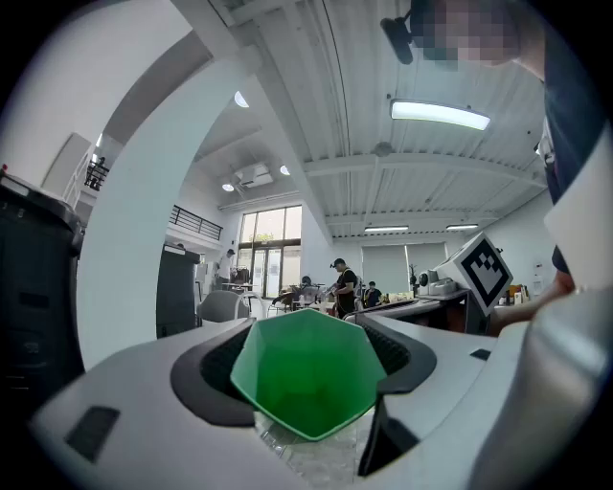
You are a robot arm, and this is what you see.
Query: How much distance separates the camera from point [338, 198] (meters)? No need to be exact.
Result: Approx. 2.95 meters
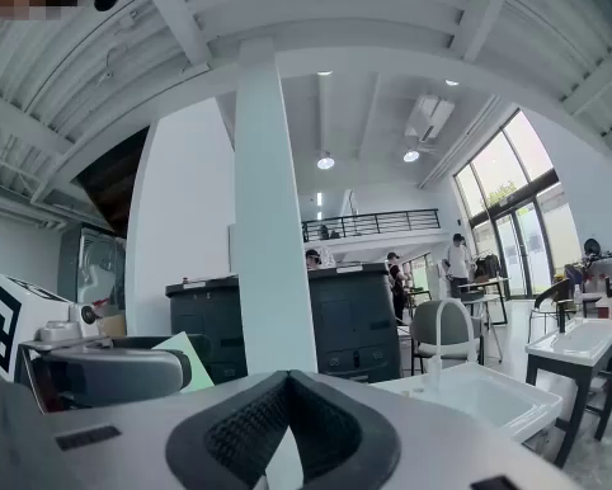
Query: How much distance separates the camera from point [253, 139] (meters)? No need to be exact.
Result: Approx. 0.70 meters
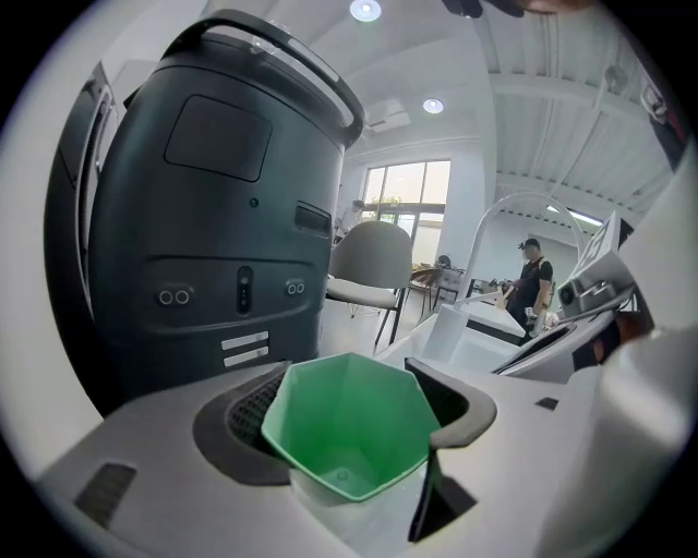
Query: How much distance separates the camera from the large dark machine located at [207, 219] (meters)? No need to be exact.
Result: Approx. 0.19 meters
